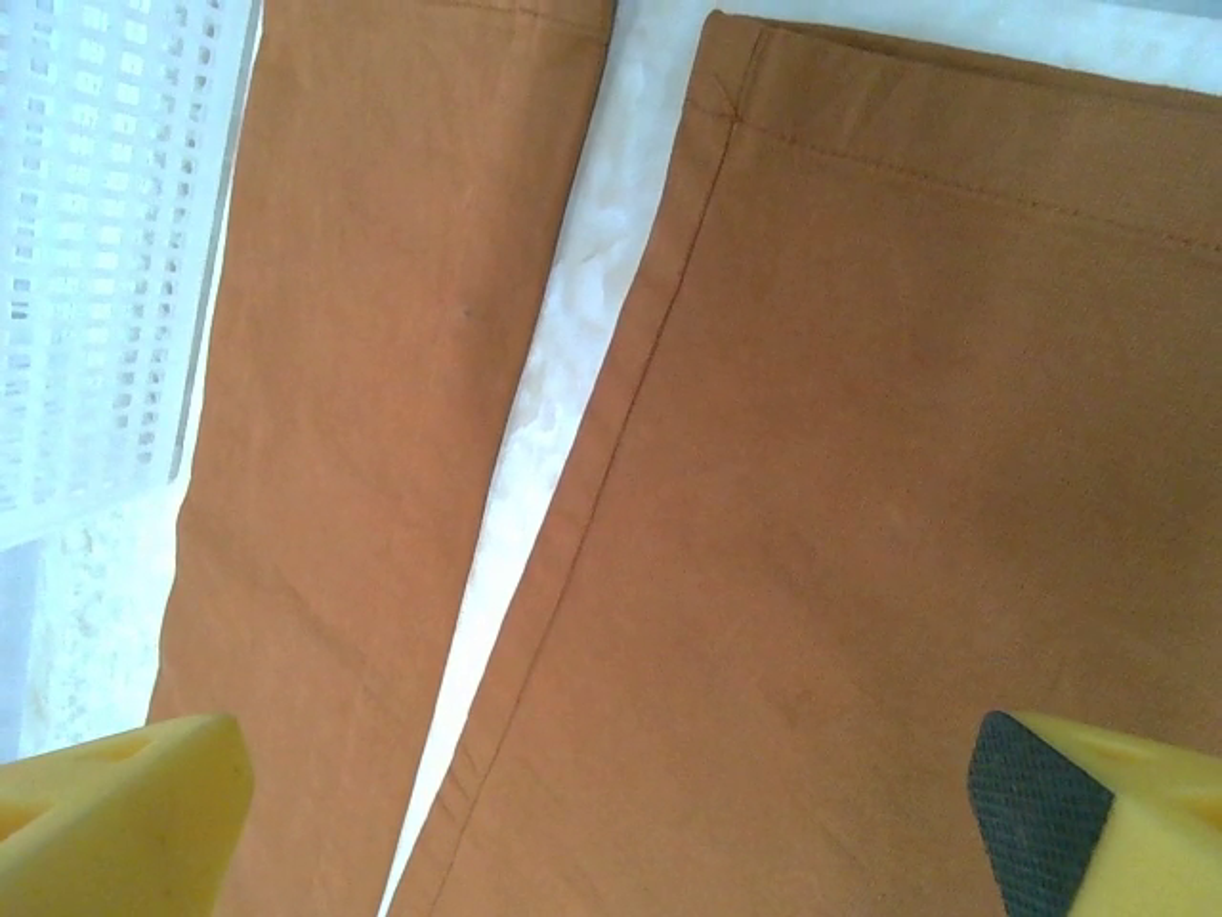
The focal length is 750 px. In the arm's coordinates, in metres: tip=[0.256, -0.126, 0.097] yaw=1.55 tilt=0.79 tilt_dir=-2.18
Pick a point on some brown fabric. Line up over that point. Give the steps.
Brown fabric: pixel (892, 482)
Where the gripper would land: (869, 618)
Error right in the image ≈ 0.004 m
Error up in the image ≈ 0.029 m
Image right, in the arm's axes = (cos(yaw), sin(yaw)) = (cos(1.55), sin(1.55)) = (0.021, 1.000)
Image up, in the arm's axes = (-sin(yaw), cos(yaw)) = (-1.000, 0.021)
Move = error right × image right + error up × image up = 0.004 × (0.021, 1.000) + 0.029 × (-1.000, 0.021) = (-0.029, 0.005) m
Goal = tip + move = (0.256, -0.126) + (-0.029, 0.005) = (0.227, -0.121) m
Length of the move = √((-0.029)² + 0.005²) = 0.029 m
Lined up to begin with (within 0.02 m)? 0.029 ≥ 0.02, so no
